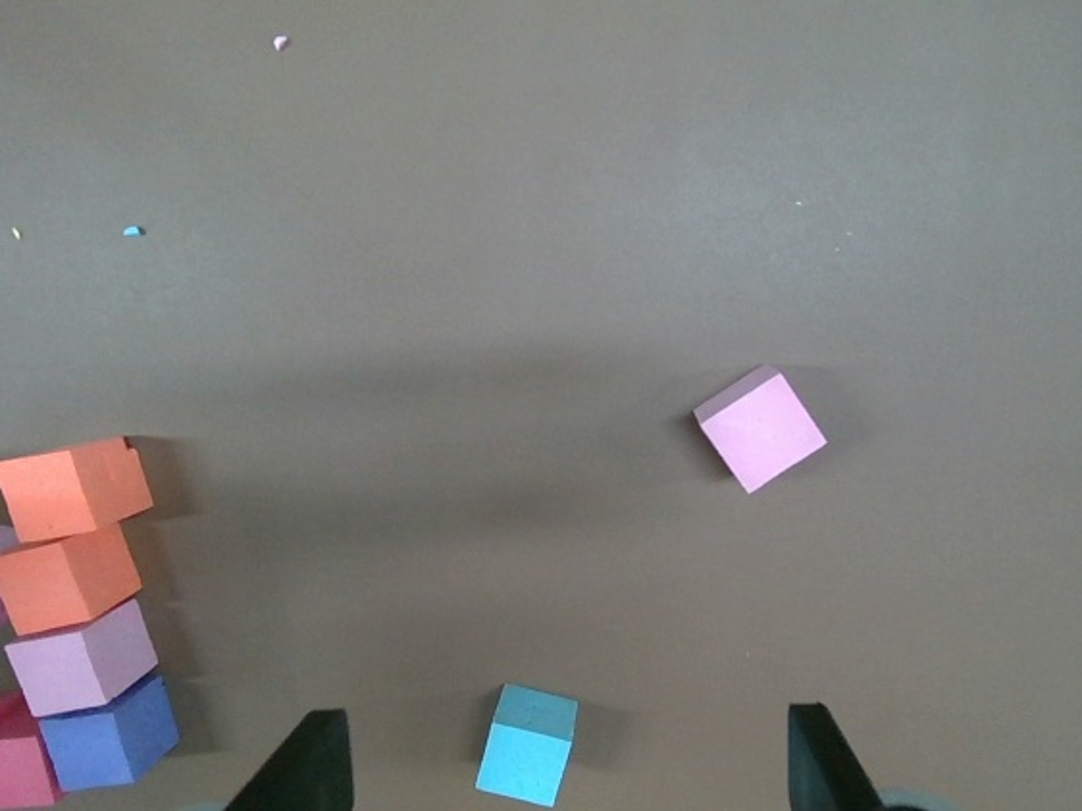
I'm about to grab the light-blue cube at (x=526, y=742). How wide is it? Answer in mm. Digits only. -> 63
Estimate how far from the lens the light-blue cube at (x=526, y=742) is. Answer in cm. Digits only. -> 55.2
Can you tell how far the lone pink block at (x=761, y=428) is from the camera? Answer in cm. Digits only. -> 49.5
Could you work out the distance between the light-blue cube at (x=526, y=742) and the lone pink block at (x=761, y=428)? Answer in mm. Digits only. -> 289
